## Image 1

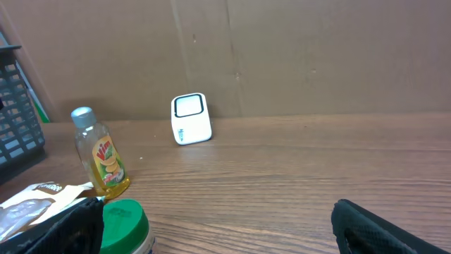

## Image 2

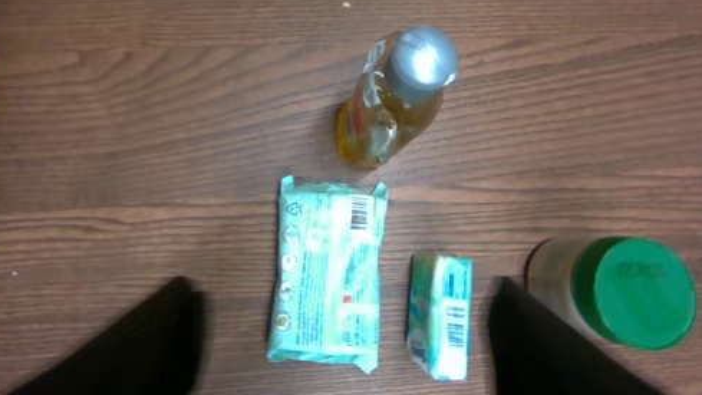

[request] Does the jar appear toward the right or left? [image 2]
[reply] right
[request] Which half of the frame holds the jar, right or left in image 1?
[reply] left
